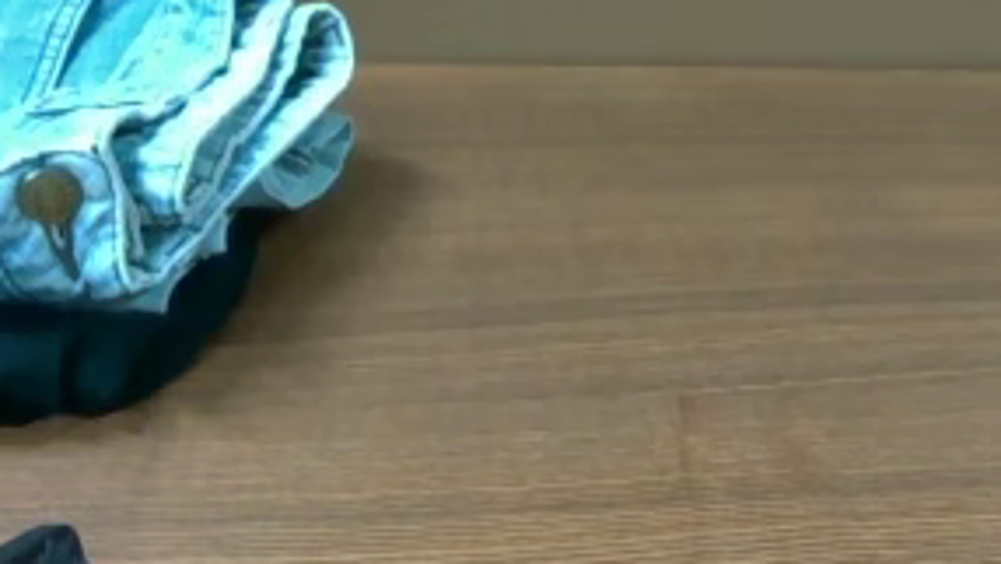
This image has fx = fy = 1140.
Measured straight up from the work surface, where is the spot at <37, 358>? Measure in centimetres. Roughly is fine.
3 cm

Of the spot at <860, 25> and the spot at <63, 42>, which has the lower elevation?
the spot at <860, 25>

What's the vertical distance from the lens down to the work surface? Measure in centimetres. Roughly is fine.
25 cm

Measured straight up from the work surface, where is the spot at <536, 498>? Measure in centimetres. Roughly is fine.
0 cm

